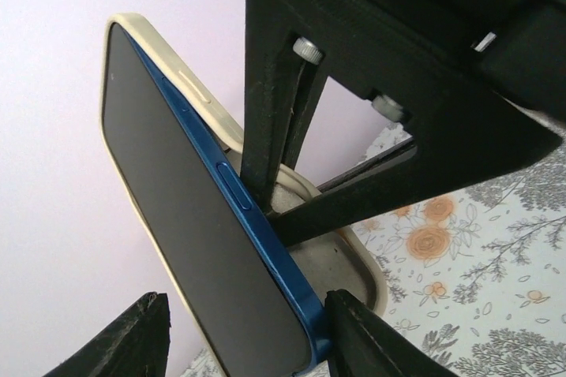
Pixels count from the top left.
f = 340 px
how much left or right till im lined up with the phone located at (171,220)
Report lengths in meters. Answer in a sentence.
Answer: The lateral offset of the phone located at (171,220) from the gripper fingertips is 0.030 m to the left.
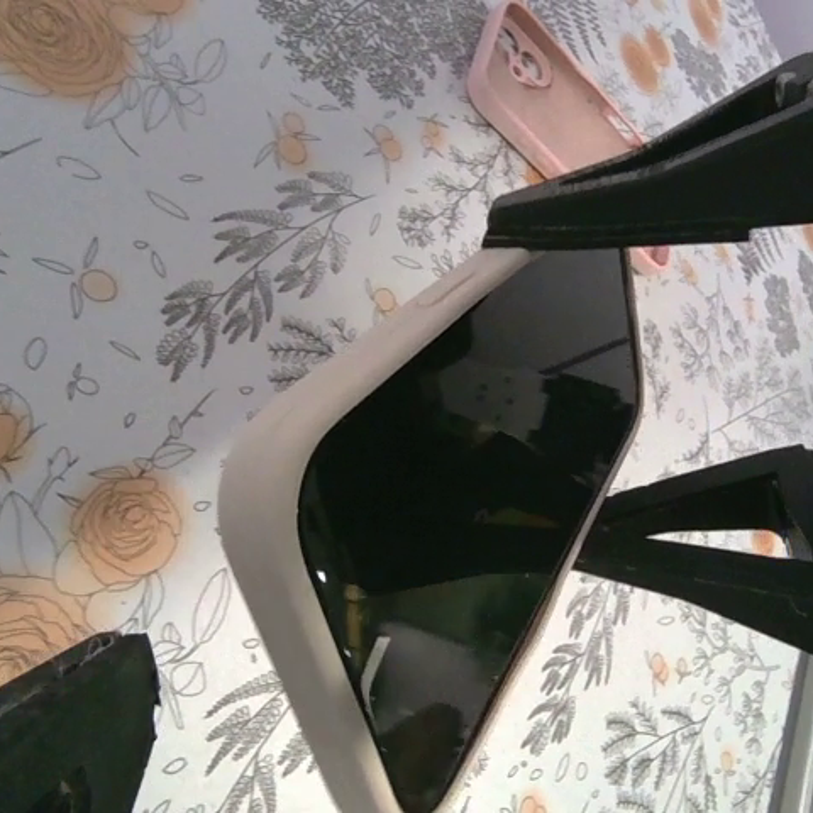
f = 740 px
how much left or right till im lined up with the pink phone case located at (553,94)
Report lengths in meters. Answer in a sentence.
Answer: The lateral offset of the pink phone case located at (553,94) from the gripper fingertips is 0.031 m to the right.
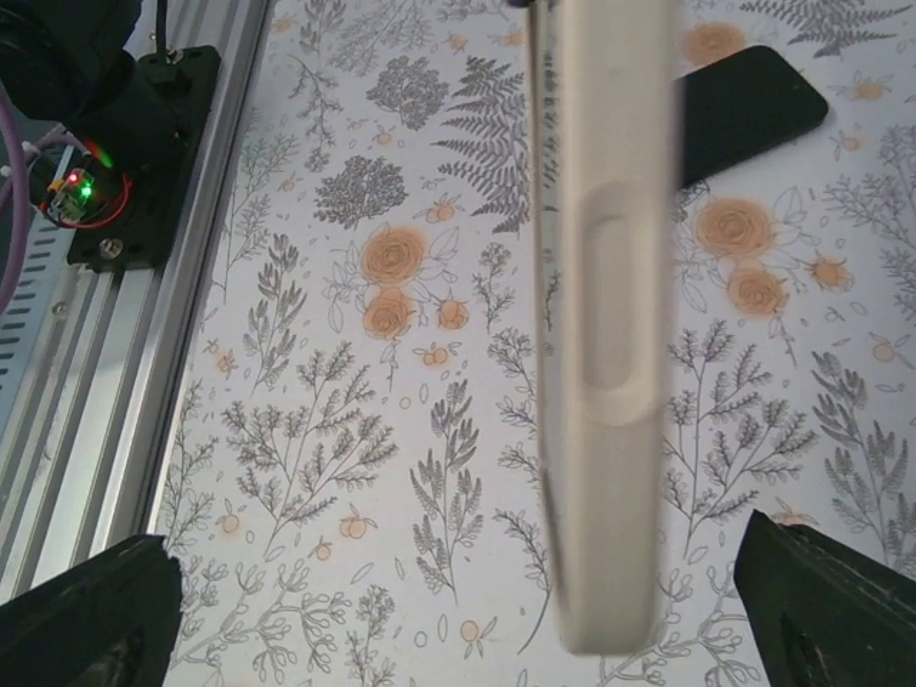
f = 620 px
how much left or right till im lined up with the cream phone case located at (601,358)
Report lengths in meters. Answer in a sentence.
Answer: The lateral offset of the cream phone case located at (601,358) from the gripper fingertips is 0.014 m to the right.
